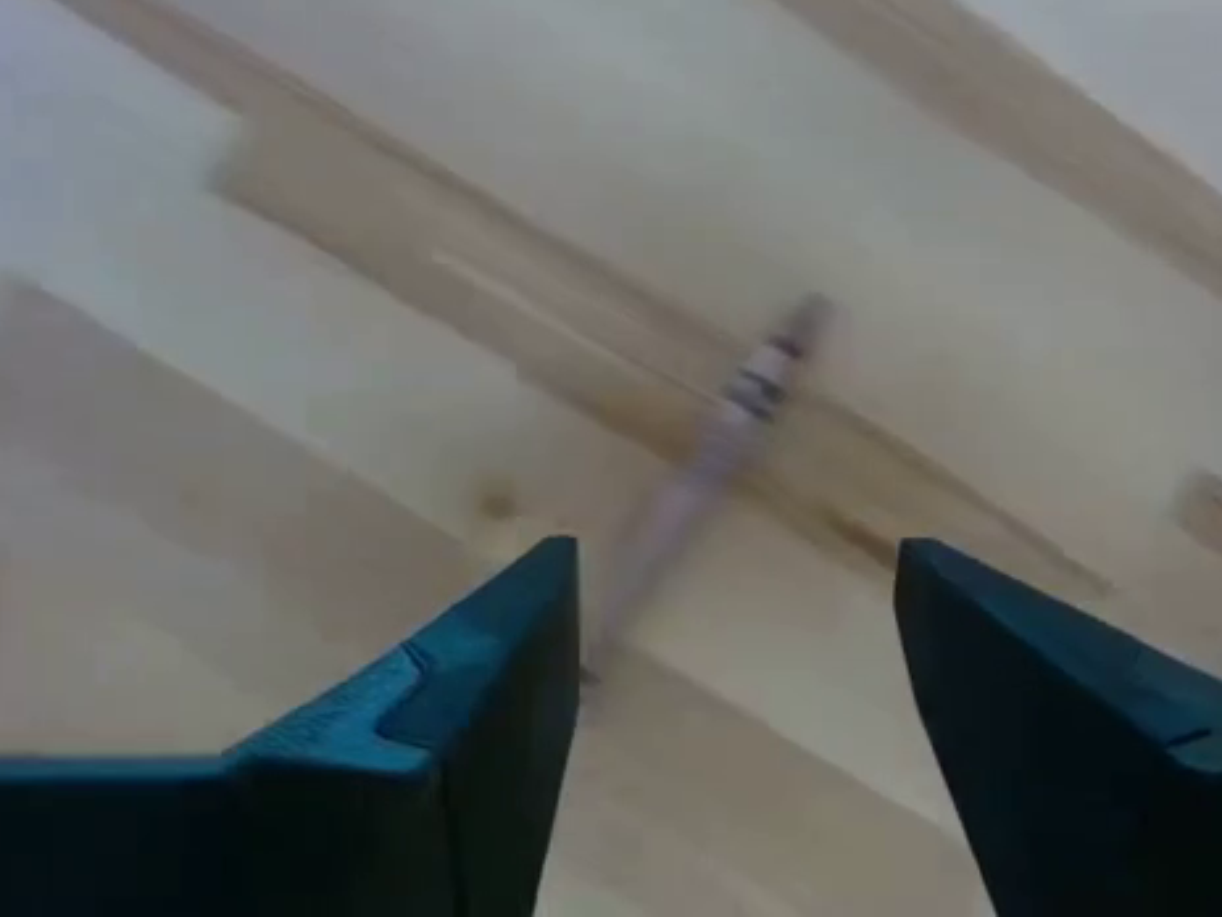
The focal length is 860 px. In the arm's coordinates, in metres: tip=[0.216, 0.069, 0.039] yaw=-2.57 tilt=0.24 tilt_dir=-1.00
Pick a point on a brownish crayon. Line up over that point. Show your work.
Brownish crayon: pixel (725, 444)
Spot straight below the gripper: (735, 506)
Gap right in the image ≈ -0.002 m
Gap up in the image ≈ 0.012 m
Image right, in the arm's axes = (cos(yaw), sin(yaw)) = (cos(-2.57), sin(-2.57)) = (-0.841, -0.541)
Image up, in the arm's axes = (-sin(yaw), cos(yaw)) = (0.541, -0.841)
Move = gap right * image right + gap up * image up = -0.002 * (-0.841, -0.541) + 0.012 * (0.541, -0.841) = (0.008, -0.009) m
New position = tip + move = (0.216, 0.069) + (0.008, -0.009) = (0.224, 0.060) m
Distance to move = sqrt(0.008^2 + (-0.009)^2) = 0.012 m
Lined up already (within 0.02 m)? 0.012 < 0.02, so yes
